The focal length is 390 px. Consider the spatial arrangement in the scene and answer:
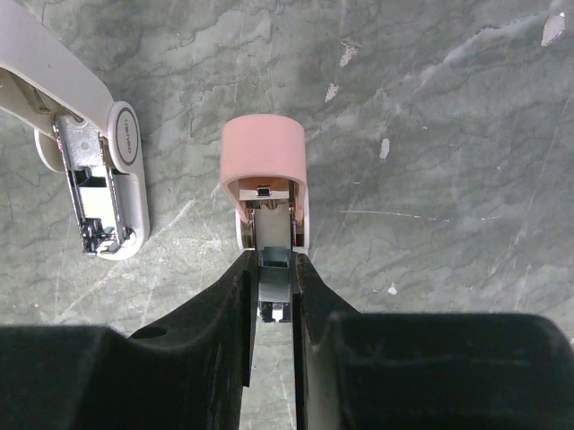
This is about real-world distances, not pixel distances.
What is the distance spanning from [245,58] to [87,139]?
6.4 cm

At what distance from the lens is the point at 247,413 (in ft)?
0.684

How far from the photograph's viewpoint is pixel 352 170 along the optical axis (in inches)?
6.41

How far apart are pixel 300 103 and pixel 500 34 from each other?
8.0 centimetres

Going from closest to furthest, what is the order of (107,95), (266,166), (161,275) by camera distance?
(266,166) → (107,95) → (161,275)

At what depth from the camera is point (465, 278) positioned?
7.14 inches

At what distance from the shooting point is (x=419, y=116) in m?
0.155

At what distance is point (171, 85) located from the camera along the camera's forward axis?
150mm

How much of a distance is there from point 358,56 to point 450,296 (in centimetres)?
11.7

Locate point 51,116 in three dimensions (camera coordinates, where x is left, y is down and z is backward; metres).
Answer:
(0.078, -0.033, -0.129)

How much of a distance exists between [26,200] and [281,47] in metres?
0.124

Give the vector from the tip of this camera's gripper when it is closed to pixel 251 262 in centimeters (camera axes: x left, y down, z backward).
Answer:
(0.8, -0.1, 1.1)

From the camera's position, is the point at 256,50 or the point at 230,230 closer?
the point at 256,50

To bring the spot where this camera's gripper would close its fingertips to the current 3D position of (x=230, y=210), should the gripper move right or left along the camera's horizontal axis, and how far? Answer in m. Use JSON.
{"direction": "left", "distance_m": 0.020}

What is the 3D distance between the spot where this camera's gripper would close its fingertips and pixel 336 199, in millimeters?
40

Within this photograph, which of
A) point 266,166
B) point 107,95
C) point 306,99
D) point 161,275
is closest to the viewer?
point 266,166

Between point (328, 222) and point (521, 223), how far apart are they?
87mm

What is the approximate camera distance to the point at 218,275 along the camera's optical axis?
0.179 m

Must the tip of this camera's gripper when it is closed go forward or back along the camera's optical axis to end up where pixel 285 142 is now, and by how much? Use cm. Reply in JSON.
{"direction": "back", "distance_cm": 5.6}

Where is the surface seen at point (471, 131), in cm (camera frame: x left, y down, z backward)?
(-7.5, -3.4, -15.8)

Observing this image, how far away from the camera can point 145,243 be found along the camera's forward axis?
0.567 feet

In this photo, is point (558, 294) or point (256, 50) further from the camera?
point (558, 294)

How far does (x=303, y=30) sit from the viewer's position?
0.144m

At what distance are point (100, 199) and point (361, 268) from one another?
114 mm

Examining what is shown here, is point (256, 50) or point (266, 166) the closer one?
point (266, 166)

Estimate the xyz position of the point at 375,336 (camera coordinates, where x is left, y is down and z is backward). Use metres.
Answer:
(-0.008, 0.011, -0.034)

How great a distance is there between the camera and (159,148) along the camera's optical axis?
0.158m
